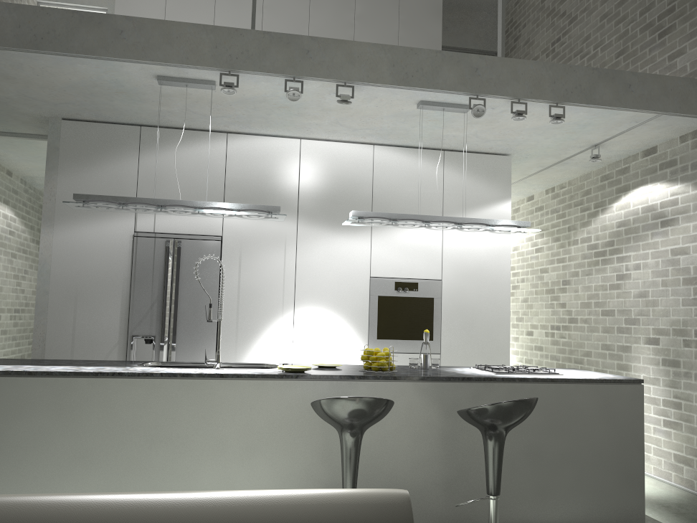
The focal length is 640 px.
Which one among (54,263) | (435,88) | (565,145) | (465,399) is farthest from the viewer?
(565,145)

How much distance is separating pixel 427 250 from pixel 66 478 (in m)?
3.66

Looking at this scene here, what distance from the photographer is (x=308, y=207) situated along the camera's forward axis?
5.90 m

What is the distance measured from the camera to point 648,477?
5650mm

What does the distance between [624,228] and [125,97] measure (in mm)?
4738

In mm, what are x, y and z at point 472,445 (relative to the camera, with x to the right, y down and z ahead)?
(785, 1165, 4032)

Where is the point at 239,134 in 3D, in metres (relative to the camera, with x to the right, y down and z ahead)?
(-1.00, -1.16, 5.84)

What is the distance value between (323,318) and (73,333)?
2154 mm

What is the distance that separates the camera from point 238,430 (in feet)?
12.4

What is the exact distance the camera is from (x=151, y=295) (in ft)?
18.2

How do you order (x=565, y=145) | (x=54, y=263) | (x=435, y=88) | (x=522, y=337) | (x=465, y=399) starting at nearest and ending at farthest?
(x=465, y=399)
(x=435, y=88)
(x=54, y=263)
(x=565, y=145)
(x=522, y=337)

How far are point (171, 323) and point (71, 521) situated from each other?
11.7ft

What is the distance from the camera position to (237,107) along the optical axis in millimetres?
5147

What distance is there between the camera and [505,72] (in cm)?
472

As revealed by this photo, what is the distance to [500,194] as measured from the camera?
246 inches

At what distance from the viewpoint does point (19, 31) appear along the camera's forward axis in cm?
413

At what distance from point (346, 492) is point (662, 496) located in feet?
12.7

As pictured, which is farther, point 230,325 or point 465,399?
point 230,325

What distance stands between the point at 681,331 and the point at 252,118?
407 centimetres

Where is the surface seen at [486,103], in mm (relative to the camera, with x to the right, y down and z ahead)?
(1059, -1210, 4870)

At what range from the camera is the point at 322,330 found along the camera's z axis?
583 cm

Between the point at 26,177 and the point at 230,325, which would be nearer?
the point at 230,325

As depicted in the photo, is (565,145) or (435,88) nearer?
(435,88)
